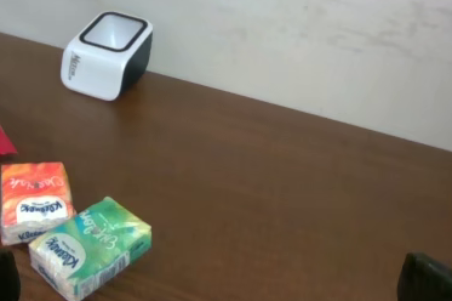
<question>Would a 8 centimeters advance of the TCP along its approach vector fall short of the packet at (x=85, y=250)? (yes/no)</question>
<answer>yes</answer>
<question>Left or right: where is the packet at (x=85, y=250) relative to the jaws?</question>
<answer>left</answer>
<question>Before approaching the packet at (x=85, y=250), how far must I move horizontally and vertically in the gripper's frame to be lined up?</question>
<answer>left: 8.6 centimeters / down: 12.2 centimeters</answer>
